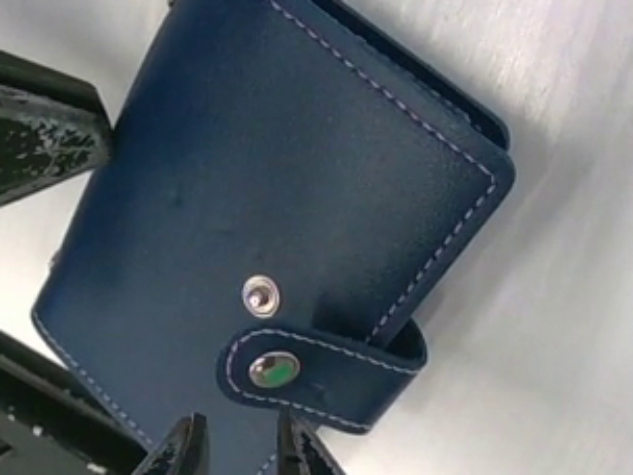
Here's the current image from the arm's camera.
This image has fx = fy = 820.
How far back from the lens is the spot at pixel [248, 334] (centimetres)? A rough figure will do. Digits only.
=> 15
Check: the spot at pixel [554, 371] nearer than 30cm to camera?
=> Yep.
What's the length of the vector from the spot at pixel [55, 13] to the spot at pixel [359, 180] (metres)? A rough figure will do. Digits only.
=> 0.09
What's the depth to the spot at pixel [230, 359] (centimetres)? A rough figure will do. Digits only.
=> 16
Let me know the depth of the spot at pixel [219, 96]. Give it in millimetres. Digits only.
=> 162
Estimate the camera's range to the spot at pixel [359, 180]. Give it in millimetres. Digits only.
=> 151
